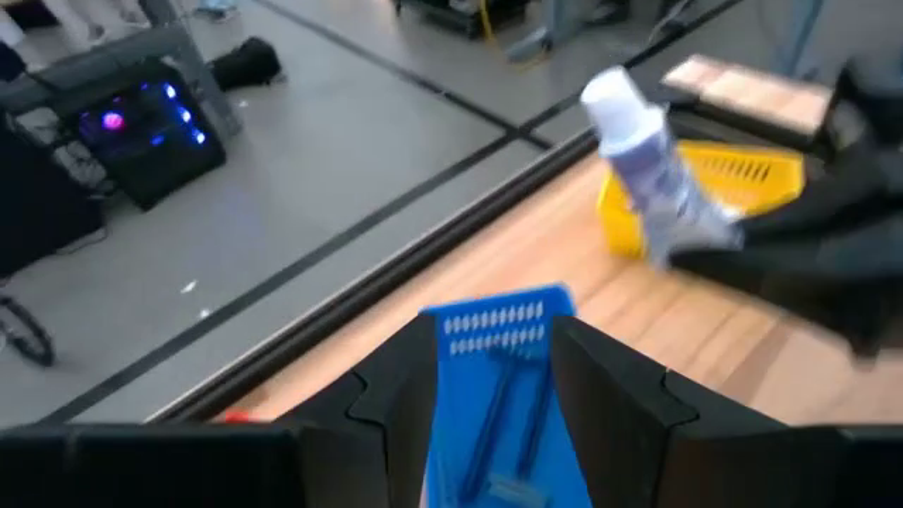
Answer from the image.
Prompt: To have my jaws aim straight at the ribbed white cap, which way in my camera view: up or down?
a: down
b: up
Response: b

Prompt: What distance along the pointing axis separates the jaws from the blue basket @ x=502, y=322?
a: 22 cm
b: 9 cm
c: 14 cm
Response: a

Prompt: After a 14 cm push forward along its pointing axis, is the end effector still shy of the ribbed white cap?
a: Yes
b: No
Response: b

Prompt: Where is the ribbed white cap left-right relative to the gripper fingers, and how far?
a: right by 4 cm
b: left by 4 cm
Response: a

Prompt: Which way must you shift to be aligned with the blue basket: left or right?
a: left
b: right
Response: b

